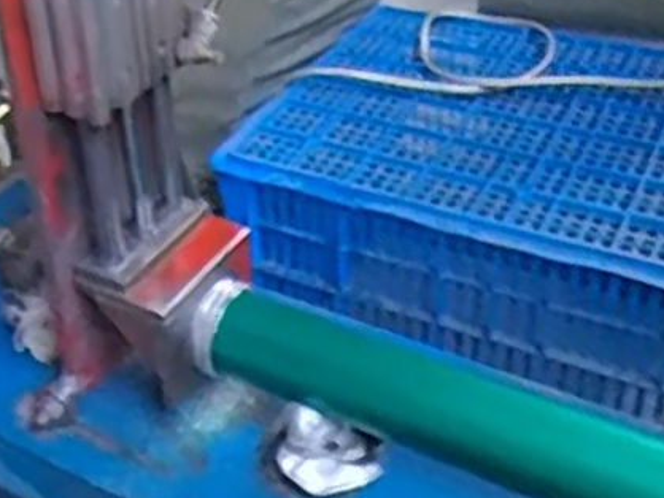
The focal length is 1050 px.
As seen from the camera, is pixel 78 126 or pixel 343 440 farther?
pixel 343 440

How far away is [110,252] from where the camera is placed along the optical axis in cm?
59.3

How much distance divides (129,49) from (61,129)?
0.06 m

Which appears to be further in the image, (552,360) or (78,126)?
(552,360)

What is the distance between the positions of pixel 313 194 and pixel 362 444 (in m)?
0.46

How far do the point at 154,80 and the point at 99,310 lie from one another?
15.1 cm

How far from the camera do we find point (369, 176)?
1.06 metres

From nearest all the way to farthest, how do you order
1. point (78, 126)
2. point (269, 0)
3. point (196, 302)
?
point (78, 126) < point (196, 302) < point (269, 0)

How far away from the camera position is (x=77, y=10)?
0.48 m

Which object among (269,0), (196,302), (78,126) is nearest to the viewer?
(78,126)

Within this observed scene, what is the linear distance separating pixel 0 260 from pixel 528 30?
816 mm

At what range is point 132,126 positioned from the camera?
56.0cm

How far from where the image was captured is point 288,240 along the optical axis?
1.09 meters

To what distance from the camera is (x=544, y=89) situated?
1175 millimetres

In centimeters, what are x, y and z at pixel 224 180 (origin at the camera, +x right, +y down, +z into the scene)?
(-11.2, -7.2, 108.2)

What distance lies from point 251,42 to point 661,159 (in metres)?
0.42

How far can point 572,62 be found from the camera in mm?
1223

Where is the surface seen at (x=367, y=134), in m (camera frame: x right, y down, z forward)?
(0.037, -0.124, 1.121)

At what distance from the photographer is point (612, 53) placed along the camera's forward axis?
122.6 centimetres

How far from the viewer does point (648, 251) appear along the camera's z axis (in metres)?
0.97

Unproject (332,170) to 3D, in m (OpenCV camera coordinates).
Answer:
(0.000, -0.081, 1.075)

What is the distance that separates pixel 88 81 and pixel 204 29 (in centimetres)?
7.7
